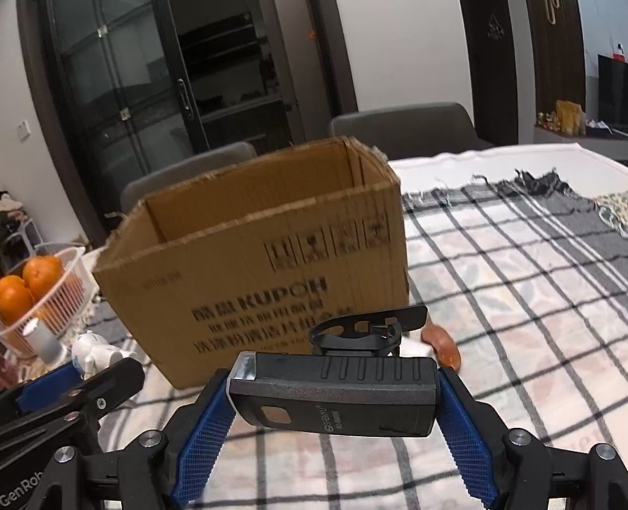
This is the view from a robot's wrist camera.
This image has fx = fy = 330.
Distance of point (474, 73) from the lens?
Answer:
Close to 2.84 m.
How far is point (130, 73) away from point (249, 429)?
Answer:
About 1.68 m.
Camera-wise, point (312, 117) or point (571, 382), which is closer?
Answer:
It's point (571, 382).
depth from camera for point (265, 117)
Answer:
The depth is 3.15 m.
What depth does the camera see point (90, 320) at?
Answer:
It's roughly 0.43 m from the lens.
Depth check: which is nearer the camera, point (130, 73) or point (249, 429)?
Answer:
That would be point (249, 429).
